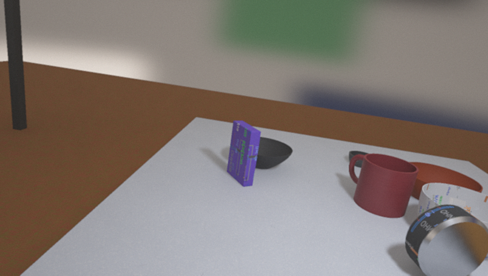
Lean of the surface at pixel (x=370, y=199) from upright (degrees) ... 0
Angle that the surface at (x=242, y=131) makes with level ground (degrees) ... 90
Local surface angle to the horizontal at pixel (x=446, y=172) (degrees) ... 82
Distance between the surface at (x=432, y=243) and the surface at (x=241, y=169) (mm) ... 290
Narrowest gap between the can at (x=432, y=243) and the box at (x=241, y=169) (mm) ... 241
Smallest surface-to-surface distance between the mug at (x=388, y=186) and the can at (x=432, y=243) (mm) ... 106
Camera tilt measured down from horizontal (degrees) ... 17
